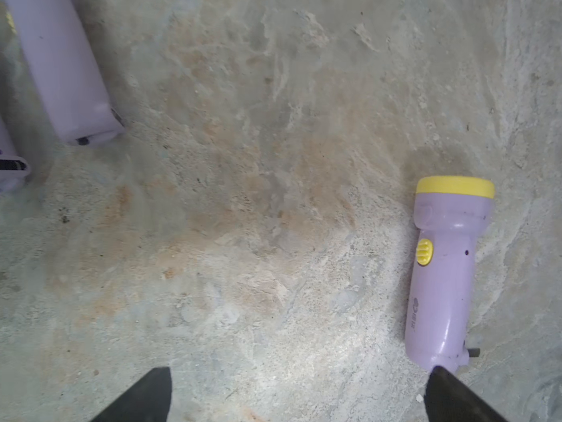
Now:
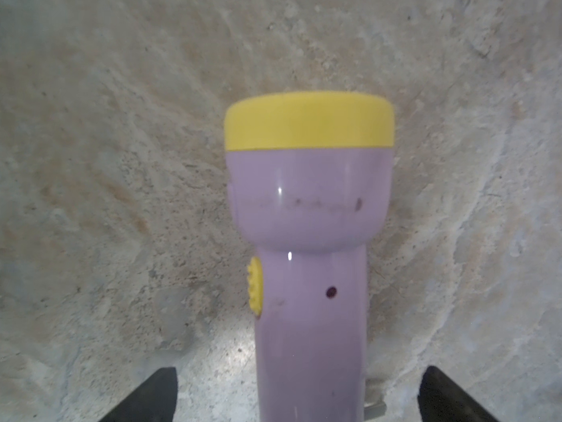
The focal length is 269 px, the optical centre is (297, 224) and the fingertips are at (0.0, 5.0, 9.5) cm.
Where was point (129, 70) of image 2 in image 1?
[362, 151]
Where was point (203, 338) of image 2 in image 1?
[370, 286]
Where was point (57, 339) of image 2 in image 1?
[296, 274]
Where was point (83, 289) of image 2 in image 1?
[316, 249]
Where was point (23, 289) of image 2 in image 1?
[287, 245]
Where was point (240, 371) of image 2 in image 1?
[386, 309]
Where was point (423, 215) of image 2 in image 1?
[488, 237]
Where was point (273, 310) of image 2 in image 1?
[440, 258]
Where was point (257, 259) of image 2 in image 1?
[428, 238]
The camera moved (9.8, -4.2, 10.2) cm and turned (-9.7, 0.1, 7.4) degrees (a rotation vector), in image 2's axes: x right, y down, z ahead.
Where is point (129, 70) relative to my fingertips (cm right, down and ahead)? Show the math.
In image 1: (362, 151)
Lens distortion: small
Corrected for the turn = (362, 151) rotated by (9.7, -0.1, -7.4) degrees = (352, 91)
Parallax in x = 352 - 129 = 223 px
Pixels from centre = 352 - 297 = 55 px
Depth = (focal length * move right - pixels from centre * move ahead) / parallax = (269 * 9.8 - 55 * 10.2) / 223 = (2636.2 - 561) / 223 = 2075.2 / 223 = 9.3 cm
Right of the camera: about -5.8 cm
Down from the camera: about -5.0 cm
From the fingertips = (right, down, depth) - fingertips = (-5.8, -5.0, 9.3) - (0.0, 5.0, 9.5) = (-5.8, -10.0, -0.2) cm
If I closed now, would that point be between the fingertips? no
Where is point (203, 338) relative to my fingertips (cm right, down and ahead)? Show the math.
In image 1: (370, 286)
Lens distortion: small
Corrected for the turn = (370, 286) rotated by (9.7, -0.1, -7.4) degrees = (372, 230)
Parallax in x = 372 - 203 = 169 px
Pixels from centre = 372 - 297 = 75 px
Depth = (focal length * move right - pixels from centre * move ahead) / parallax = (269 * 9.8 - 75 * 10.2) / 169 = (2636.2 - 765) / 169 = 1871.2 / 169 = 11.1 cm
Right of the camera: about -3.9 cm
Down from the camera: about 4.4 cm
From the fingertips = (right, down, depth) - fingertips = (-3.9, 4.4, 11.1) - (0.0, 5.0, 9.5) = (-3.9, -0.6, 1.6) cm
If I closed now, would that point be between the fingertips? no
